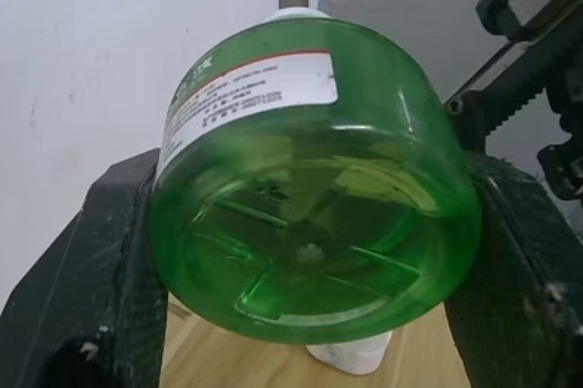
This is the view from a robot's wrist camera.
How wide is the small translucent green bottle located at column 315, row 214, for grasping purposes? That'd be about 4.1 centimeters.
